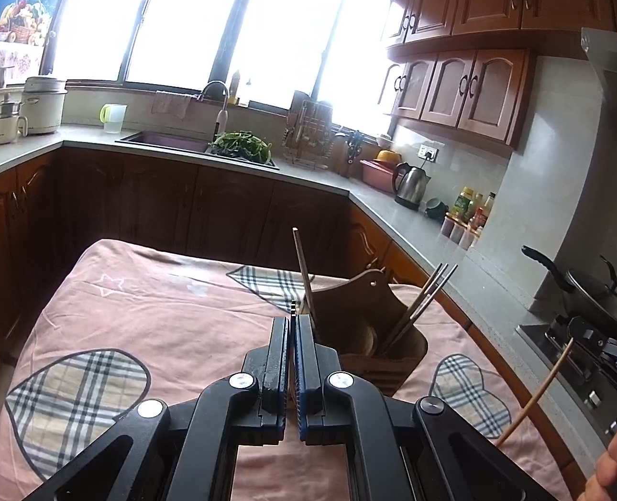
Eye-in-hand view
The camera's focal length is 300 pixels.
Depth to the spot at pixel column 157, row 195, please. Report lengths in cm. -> 119.0 centimetres
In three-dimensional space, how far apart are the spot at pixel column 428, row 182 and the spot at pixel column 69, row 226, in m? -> 1.990 metres
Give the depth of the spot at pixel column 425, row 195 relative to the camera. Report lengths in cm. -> 161.9 centimetres
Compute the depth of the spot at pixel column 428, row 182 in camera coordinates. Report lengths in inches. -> 64.1 inches
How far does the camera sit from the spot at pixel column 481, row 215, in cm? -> 115.2 centimetres
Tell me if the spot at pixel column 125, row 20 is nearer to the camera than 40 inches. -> No
